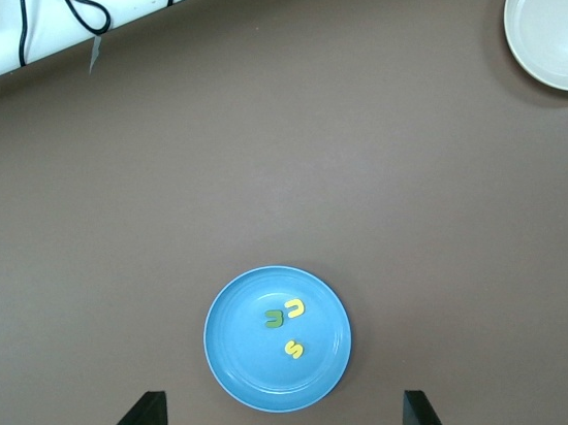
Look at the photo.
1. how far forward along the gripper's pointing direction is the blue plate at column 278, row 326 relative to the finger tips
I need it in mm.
381 mm
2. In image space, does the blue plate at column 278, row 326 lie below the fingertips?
no
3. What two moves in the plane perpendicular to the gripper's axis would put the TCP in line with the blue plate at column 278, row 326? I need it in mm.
37 mm to the left, 80 mm down
